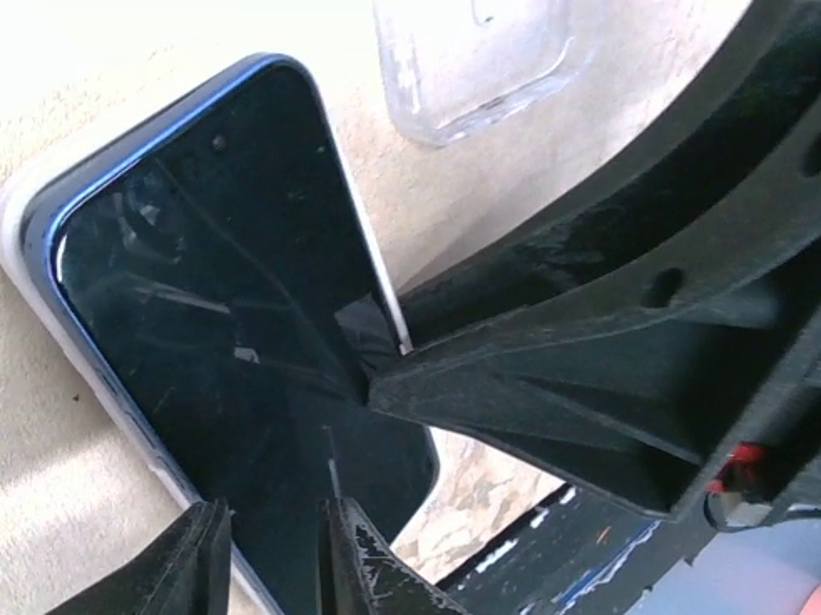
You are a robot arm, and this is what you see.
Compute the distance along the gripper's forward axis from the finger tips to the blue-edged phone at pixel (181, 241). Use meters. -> 0.036 meters along the approach axis.
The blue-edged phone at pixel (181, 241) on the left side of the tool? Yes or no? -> Yes.
